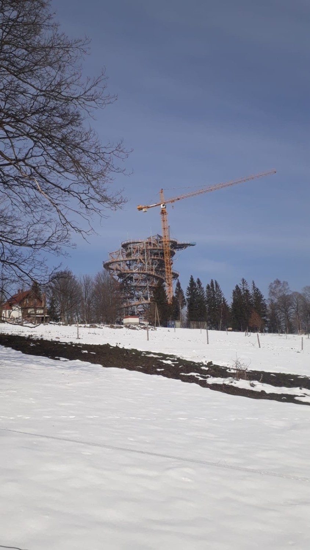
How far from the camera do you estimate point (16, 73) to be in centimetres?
710

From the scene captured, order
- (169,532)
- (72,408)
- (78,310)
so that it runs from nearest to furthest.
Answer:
(169,532) → (72,408) → (78,310)

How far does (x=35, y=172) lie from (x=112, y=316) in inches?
2036

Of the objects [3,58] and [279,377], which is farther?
[279,377]

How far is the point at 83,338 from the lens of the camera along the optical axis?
21.2m

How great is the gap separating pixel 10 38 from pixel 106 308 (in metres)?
53.0

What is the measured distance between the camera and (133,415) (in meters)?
5.70

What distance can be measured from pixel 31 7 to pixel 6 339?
1023 cm

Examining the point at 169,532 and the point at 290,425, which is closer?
the point at 169,532

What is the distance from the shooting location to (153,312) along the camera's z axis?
61.7 meters

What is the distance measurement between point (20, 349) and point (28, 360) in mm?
2110

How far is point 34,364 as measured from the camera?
30.9 feet

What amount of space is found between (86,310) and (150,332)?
23.8m

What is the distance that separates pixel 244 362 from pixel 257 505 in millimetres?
13022

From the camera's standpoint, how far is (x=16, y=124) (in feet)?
24.7

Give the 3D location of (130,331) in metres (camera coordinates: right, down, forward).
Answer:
(-2.13, 4.98, 33.72)

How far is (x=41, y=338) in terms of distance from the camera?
52.4 feet

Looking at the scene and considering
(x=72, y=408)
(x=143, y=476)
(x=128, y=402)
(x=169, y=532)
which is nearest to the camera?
(x=169, y=532)

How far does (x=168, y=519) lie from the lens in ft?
8.35

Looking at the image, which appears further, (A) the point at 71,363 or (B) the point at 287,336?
(B) the point at 287,336

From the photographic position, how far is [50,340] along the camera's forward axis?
1579cm

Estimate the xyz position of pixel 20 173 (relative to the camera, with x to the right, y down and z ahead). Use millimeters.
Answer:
(-2710, -2039, 7660)

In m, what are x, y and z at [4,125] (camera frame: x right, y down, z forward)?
(-2.87, -2.86, 7.29)
